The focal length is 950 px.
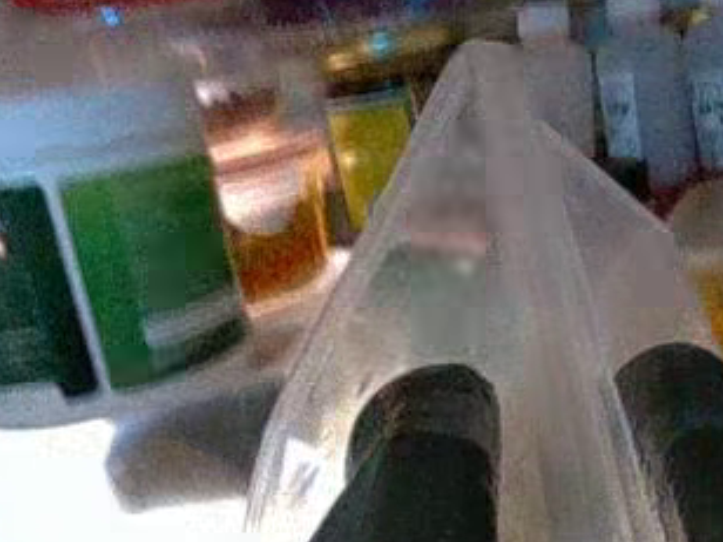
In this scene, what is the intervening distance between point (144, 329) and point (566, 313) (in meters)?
0.187

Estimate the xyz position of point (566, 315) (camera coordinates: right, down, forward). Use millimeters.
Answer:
(23, 5, 106)

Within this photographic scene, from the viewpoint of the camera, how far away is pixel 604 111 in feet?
1.411

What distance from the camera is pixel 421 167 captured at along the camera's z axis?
0.176 m

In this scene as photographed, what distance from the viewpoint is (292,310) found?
1.166 ft

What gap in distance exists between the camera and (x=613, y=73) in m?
0.424

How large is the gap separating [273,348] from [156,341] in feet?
0.168

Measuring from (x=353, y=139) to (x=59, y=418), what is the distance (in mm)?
161

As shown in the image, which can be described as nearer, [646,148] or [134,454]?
[134,454]

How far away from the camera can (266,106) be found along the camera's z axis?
0.399m

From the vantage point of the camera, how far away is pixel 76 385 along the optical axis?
0.885ft

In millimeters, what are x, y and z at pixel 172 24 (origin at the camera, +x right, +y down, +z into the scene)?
(-72, -96, 387)

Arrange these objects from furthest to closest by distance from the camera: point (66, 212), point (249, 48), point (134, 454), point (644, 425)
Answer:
1. point (249, 48)
2. point (134, 454)
3. point (66, 212)
4. point (644, 425)

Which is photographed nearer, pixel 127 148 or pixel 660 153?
pixel 127 148

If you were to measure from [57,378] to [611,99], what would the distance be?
0.900 ft

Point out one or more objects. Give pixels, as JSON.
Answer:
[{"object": "clear plastic container", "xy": [534, 484]}]

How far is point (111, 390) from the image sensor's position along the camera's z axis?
272 millimetres

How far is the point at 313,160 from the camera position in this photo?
0.381 metres
